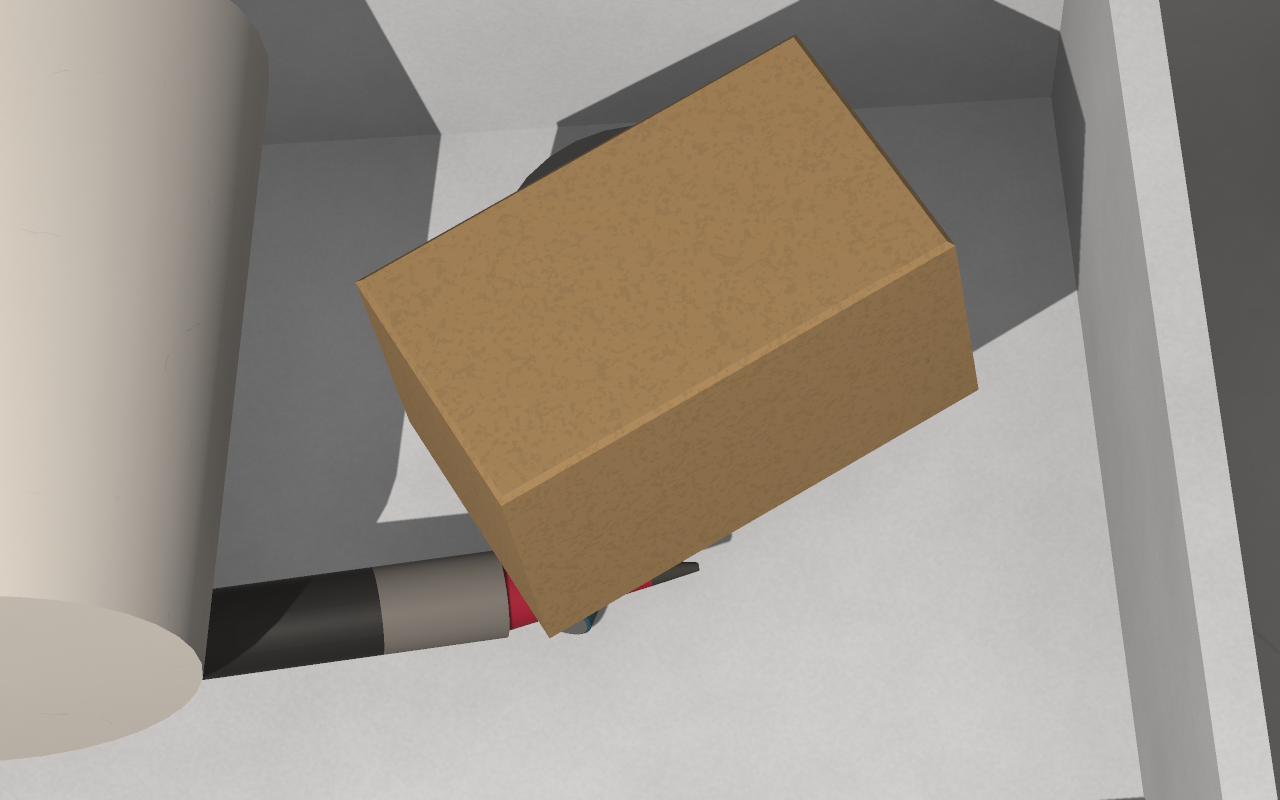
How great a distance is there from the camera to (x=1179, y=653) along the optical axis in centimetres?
61.4

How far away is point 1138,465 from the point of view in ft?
2.112

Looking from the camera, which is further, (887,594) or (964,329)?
(887,594)

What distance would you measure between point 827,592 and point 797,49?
0.095 meters

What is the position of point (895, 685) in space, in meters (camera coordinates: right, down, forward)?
(0.039, 0.044, 0.670)

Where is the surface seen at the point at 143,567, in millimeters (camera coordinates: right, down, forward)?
(-67, 23, 590)

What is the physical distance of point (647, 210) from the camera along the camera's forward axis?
618 millimetres

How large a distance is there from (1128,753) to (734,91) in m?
0.121

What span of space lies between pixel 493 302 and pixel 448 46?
0.307 feet

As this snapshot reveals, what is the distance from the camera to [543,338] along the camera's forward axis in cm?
61.0

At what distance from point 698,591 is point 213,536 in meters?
0.097

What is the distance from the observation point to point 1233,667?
592 millimetres

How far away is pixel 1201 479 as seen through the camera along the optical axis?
60.6cm

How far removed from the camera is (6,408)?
584mm

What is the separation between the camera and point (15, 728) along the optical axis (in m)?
0.622

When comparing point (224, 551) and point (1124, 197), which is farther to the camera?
point (224, 551)
